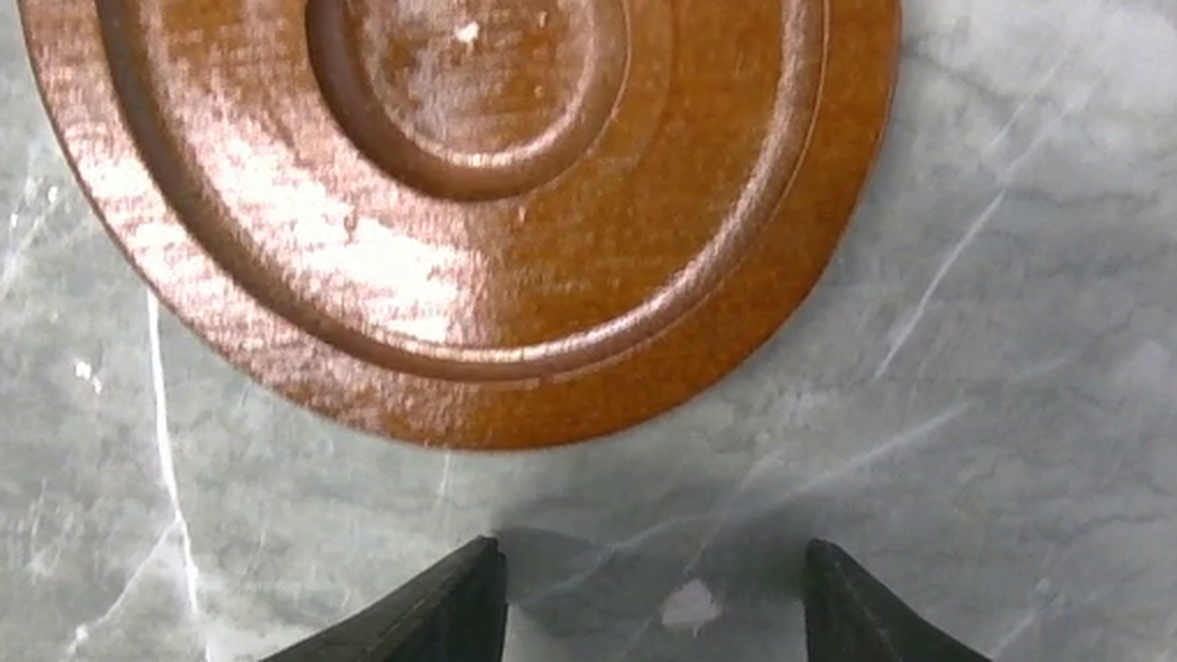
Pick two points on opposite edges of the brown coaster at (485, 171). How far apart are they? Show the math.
Real span ≈ 10.6 cm
Opposite edges: (79, 174), (864, 174)
Span in pixels = 864 - 79 = 785 px
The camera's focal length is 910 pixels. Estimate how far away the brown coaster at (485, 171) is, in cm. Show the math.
Depth = focal length · real span / span in pixels = 910 · 10.6 / 785 = 12.3 cm
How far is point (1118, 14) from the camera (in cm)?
12.0
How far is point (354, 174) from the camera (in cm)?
12.7
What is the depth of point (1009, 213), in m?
0.13
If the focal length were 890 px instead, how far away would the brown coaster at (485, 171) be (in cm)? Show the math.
Depth = focal length · real span / span in pixels = 890 · 10.6 / 785 = 12.0 cm
